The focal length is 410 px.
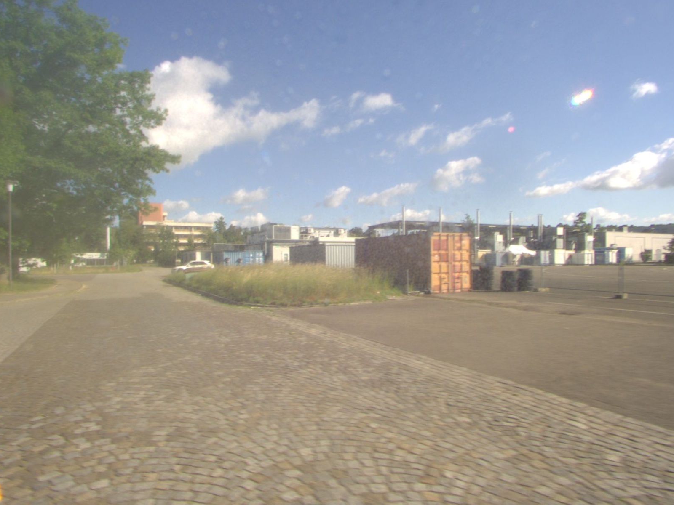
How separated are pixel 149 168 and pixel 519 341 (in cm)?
2240

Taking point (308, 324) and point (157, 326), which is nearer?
point (157, 326)

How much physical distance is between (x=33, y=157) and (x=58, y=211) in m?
3.76

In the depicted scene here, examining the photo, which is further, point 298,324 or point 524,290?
point 524,290

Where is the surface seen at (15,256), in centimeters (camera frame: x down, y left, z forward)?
(26, 2315, 2850)

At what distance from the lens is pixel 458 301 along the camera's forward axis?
50.4 feet

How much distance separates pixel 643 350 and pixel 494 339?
7.46 feet

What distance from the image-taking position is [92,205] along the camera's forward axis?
28.5 m

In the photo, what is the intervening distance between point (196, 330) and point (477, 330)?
619cm

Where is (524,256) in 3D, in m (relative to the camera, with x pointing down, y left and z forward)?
(0.65, -31.93, 72.65)

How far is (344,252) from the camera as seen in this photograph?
2745 centimetres

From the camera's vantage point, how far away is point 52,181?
81.3 feet

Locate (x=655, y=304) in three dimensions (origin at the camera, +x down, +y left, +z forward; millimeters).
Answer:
(1608, -10181, 13880)

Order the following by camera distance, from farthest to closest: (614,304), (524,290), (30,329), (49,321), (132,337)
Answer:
(524,290)
(614,304)
(49,321)
(30,329)
(132,337)

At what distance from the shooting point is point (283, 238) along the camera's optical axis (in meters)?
50.0

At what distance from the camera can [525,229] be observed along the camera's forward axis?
81113 mm

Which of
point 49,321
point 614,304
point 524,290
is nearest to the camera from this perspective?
point 49,321

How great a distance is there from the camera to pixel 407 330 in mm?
9188

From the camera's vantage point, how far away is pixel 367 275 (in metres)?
17.6

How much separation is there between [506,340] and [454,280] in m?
10.8

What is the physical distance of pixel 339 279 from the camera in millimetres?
16012

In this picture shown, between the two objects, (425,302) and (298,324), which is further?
(425,302)

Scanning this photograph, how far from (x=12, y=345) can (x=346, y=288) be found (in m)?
10.7
